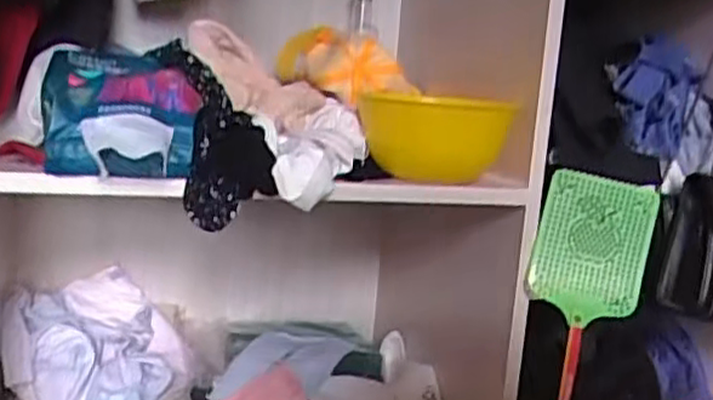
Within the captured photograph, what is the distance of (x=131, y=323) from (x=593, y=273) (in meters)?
0.747

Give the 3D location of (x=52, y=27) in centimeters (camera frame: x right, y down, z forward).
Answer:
(-37.2, -21.2, 91.4)

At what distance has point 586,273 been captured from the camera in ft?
2.999

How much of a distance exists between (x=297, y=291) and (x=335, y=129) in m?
0.584

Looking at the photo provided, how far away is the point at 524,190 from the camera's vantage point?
0.964m

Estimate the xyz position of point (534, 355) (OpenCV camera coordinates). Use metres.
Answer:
(0.229, 0.201, 0.961)

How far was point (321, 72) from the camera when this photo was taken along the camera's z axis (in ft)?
3.784

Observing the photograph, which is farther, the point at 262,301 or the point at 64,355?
the point at 262,301

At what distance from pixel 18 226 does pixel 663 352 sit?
97.9 centimetres

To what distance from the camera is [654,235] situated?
88.3 cm

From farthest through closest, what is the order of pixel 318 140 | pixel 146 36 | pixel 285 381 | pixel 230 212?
1. pixel 146 36
2. pixel 285 381
3. pixel 318 140
4. pixel 230 212

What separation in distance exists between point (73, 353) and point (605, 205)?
824mm

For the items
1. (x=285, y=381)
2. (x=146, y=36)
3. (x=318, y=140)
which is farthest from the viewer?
(x=146, y=36)

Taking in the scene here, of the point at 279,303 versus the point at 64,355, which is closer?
the point at 64,355

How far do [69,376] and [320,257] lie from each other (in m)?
0.492

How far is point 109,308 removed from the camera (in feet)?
4.344

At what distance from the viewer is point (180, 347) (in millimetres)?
1304

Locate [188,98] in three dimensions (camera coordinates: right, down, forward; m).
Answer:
(-0.182, -0.110, 0.807)

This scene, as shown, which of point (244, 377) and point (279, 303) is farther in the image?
point (279, 303)

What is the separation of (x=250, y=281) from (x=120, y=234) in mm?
261

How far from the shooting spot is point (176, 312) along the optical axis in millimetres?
1420

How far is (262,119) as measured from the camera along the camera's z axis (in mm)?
933

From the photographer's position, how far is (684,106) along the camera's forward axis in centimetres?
91.0
